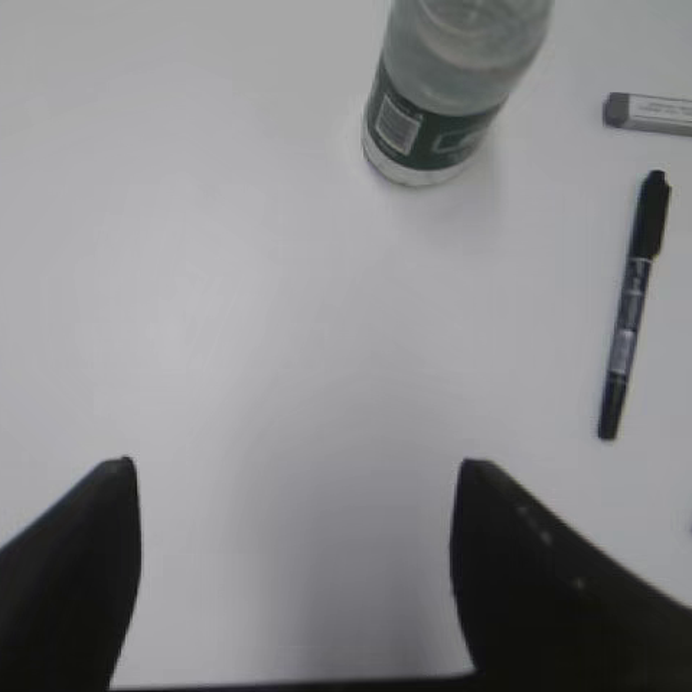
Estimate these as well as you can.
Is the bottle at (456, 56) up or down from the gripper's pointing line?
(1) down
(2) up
2
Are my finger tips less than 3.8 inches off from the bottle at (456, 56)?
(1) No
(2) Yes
1
